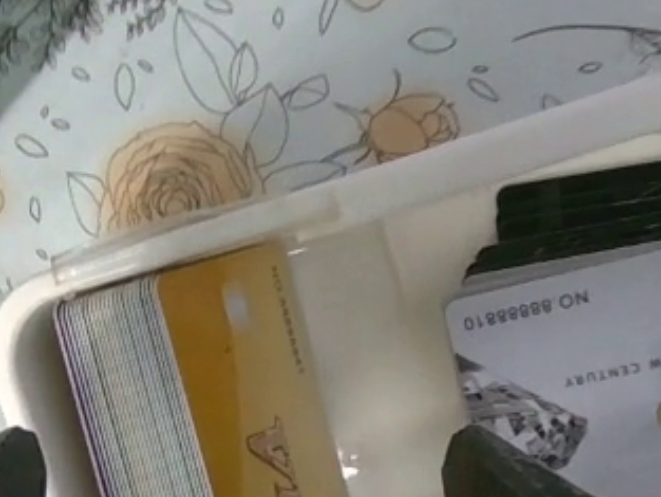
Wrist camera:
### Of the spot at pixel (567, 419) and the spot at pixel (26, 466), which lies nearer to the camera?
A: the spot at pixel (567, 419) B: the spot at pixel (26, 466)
B

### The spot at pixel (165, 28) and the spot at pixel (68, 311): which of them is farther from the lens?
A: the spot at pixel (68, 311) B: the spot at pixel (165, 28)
B

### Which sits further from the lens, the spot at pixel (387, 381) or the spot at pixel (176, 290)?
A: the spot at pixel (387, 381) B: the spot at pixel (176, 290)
A

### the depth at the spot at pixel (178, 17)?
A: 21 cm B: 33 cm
A

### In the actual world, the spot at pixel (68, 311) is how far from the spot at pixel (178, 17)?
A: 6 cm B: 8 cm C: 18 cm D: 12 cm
B

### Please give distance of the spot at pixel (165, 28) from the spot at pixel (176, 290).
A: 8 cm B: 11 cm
A

